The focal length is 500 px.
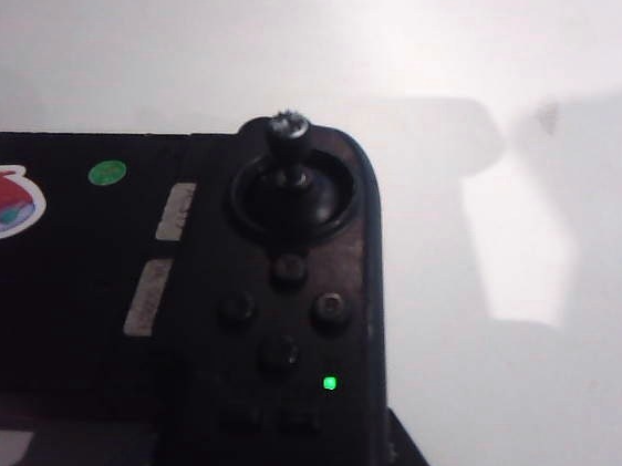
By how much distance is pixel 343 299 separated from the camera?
99mm

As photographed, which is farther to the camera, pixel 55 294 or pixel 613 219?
pixel 613 219

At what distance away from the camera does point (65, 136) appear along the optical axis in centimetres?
15.0

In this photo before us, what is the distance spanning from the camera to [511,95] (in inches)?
7.26

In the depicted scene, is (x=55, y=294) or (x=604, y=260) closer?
(x=55, y=294)

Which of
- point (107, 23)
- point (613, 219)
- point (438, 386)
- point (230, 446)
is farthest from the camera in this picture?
point (107, 23)

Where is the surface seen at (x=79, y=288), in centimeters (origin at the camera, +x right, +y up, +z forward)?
(-5.4, -1.3, 11.9)

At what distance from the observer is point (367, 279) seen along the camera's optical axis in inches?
4.00

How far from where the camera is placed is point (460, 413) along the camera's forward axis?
12.8 cm

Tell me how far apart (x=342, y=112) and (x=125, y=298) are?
4.18 inches

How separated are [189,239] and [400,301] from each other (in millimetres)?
63

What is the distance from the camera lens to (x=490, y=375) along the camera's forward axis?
132 mm

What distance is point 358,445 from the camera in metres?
0.083

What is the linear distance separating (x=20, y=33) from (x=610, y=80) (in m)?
0.243

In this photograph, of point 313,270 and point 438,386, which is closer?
point 313,270

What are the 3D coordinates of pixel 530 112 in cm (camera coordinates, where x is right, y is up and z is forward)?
(7.9, 4.4, 17.9)

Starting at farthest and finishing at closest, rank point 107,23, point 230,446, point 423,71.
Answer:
1. point 107,23
2. point 423,71
3. point 230,446

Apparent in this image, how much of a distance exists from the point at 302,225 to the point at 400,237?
55mm

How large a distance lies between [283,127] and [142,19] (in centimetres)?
15.7

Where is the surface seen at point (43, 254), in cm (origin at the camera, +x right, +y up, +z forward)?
(-6.5, -0.5, 12.5)

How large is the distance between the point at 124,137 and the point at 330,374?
3.88 inches

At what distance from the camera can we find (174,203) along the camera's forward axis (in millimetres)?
132

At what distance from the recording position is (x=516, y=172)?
0.166m
